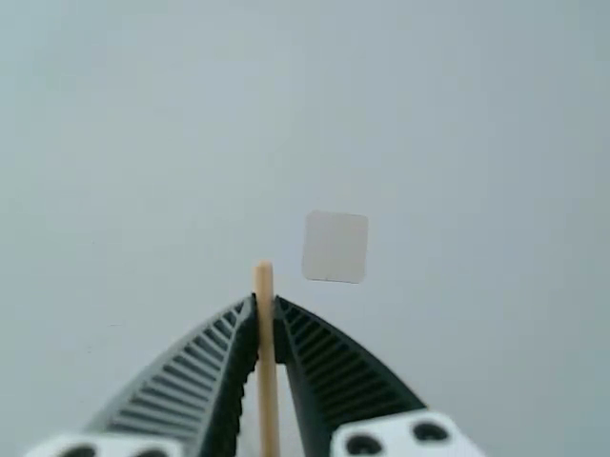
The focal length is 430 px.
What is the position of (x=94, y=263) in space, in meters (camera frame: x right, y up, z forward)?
(-0.157, -0.023, 0.321)

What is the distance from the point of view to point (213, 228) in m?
0.34

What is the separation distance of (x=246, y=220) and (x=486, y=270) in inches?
8.68

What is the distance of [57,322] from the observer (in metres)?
0.32

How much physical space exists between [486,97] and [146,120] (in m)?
0.29

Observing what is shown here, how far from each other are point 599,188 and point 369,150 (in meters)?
0.22

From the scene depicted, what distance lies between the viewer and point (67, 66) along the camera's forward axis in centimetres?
32.7

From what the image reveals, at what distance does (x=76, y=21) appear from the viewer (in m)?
0.33

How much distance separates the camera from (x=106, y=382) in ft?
1.06

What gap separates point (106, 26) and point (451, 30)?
28.6 cm

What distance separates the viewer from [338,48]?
0.37 meters

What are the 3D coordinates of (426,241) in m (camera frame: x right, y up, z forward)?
(0.108, -0.008, 0.382)

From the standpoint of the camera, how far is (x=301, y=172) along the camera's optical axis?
35.8 cm

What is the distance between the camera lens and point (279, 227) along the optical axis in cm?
35.4

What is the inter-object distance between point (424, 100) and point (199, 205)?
0.707 ft

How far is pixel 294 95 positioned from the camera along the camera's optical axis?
0.36 meters

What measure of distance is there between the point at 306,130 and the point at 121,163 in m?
0.15

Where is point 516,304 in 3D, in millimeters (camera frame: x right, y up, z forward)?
(193, -66, 395)
